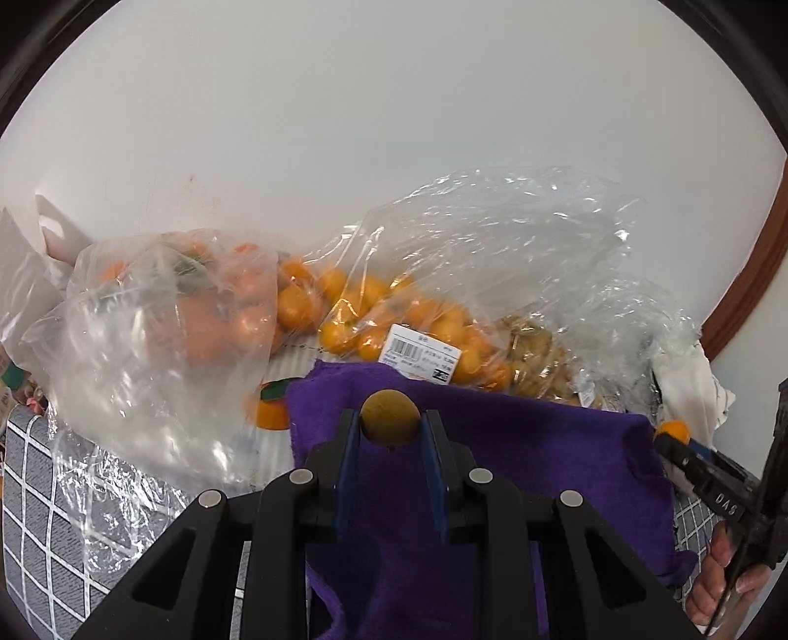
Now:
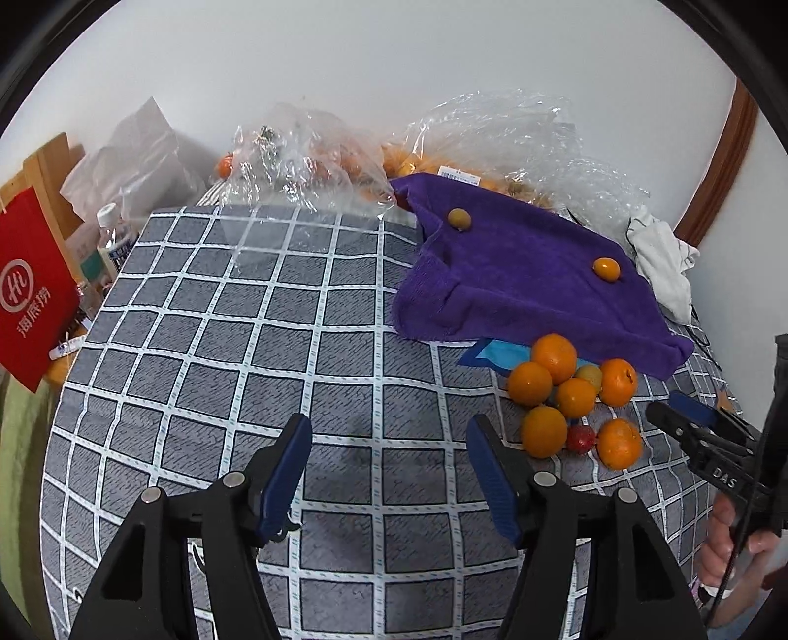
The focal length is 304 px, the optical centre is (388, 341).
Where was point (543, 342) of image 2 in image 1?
out of view
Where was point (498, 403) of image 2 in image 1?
out of view
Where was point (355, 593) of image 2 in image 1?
out of view
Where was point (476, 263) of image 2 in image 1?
[419, 580]
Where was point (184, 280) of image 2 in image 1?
[53, 562]
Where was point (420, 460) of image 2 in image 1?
out of view
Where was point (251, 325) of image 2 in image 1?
out of view
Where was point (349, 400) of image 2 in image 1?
out of view
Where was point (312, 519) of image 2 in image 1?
out of view
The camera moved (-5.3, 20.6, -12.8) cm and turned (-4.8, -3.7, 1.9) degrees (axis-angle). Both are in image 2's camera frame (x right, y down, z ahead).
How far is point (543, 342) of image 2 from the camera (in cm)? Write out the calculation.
Match in image 1: out of view, so can't triangulate
Depth by eye ≈ 21.0 cm
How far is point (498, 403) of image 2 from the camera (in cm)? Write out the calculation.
Match in image 1: out of view, so can't triangulate
Depth by eye ≈ 19.5 cm
